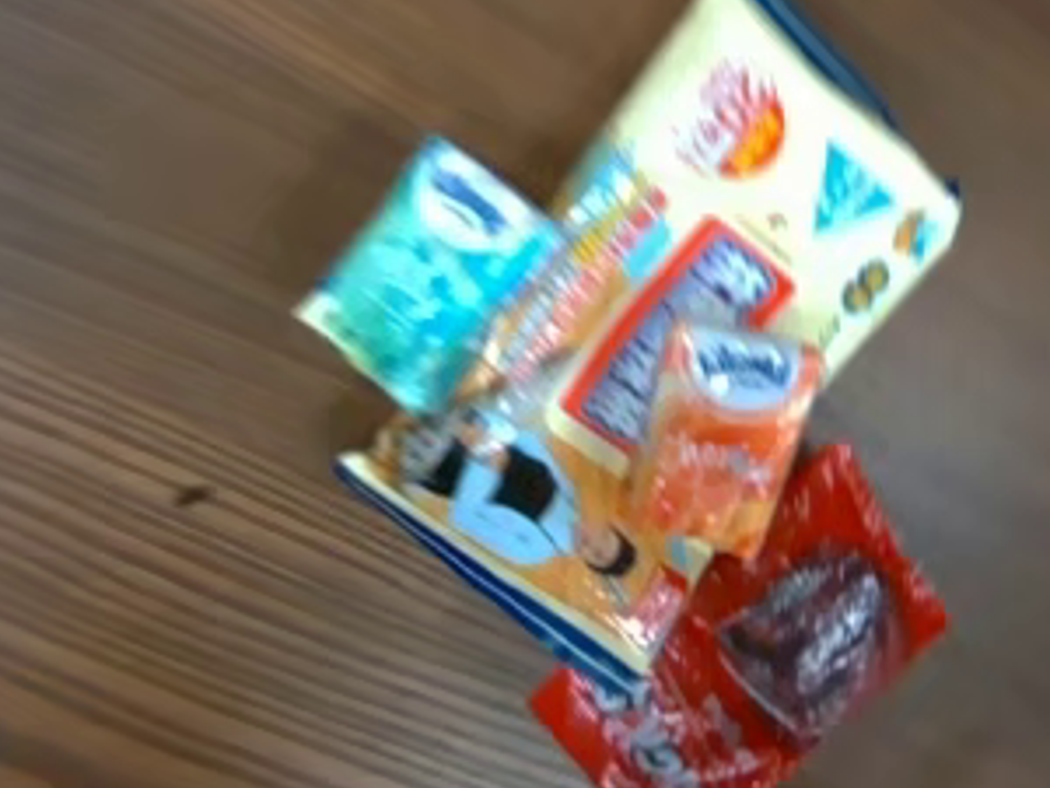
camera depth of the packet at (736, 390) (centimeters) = 36.6
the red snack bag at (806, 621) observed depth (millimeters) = 430
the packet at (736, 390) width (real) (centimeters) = 4.7
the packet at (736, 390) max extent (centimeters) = 7.2
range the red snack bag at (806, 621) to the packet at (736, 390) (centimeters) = 11.9
